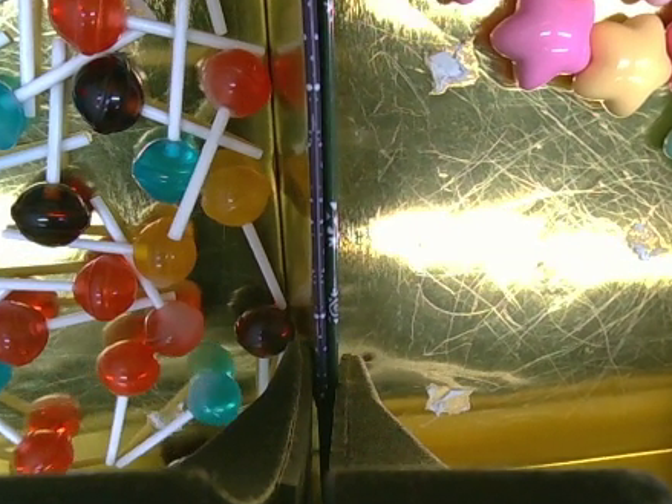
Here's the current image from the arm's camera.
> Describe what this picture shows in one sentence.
A gripper's dark jaws reach down over the divide between two shiny gold compartments, with colourful lollipops on the left and glossy star-shaped pieces at the top right.
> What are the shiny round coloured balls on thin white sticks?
They look like lollipops.
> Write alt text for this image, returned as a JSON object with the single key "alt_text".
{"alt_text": "Overhead view of colourful round lollipops and glossy star-shaped pieces in scratched, shiny gold compartments, with dark gripper jaws at the bottom."}
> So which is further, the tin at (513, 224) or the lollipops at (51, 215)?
the tin
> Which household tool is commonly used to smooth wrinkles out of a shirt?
An iron
